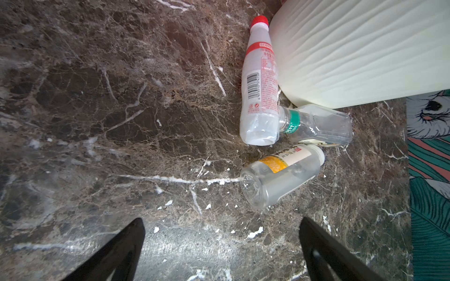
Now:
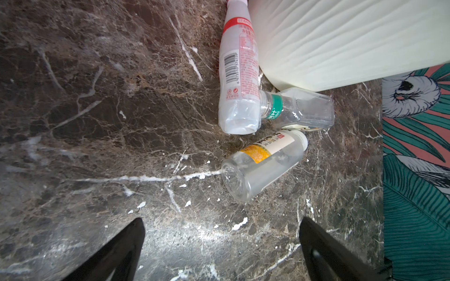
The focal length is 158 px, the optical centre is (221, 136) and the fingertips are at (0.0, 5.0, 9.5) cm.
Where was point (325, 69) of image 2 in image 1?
[342, 88]
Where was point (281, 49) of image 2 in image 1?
[299, 69]
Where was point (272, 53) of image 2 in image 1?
[291, 73]
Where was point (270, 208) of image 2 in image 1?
[285, 220]
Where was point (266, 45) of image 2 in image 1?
[285, 65]
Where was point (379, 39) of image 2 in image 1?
[395, 62]
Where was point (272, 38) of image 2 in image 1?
[291, 59]
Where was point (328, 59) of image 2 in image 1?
[345, 79]
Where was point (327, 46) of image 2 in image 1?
[345, 67]
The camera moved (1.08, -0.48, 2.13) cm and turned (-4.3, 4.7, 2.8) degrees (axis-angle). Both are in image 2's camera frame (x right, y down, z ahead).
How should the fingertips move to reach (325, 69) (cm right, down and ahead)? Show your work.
Same point in image 1: (342, 88)
Lens distortion: small
Corrected for the turn = (342, 88) rotated by (4.3, -4.7, -2.8) degrees = (323, 72)
Parallax in y = 72 - 69 = 3 px, too small to triangulate
Estimated depth: about 22.0 cm
Right of the camera: about 14.6 cm
Down from the camera: about -8.7 cm
From the fingertips = (right, down, depth) - fingertips = (14.6, -8.7, 22.0) - (0.0, 5.0, 9.5) = (14.6, -13.7, 12.5) cm
Is that point where the fingertips would close? no
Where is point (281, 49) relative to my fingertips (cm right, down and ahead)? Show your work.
Same point in image 1: (299, 69)
Lens distortion: small
Corrected for the turn = (299, 69) rotated by (4.3, -4.7, -2.8) degrees = (282, 54)
Parallax in y = 54 - 49 = 5 px, too small to triangulate
Estimated depth: about 23.5 cm
Right of the camera: about 9.1 cm
Down from the camera: about -12.1 cm
From the fingertips = (right, down, depth) - fingertips = (9.1, -12.1, 23.5) - (0.0, 5.0, 9.5) = (9.1, -17.1, 14.0) cm
Is that point where the fingertips would close? no
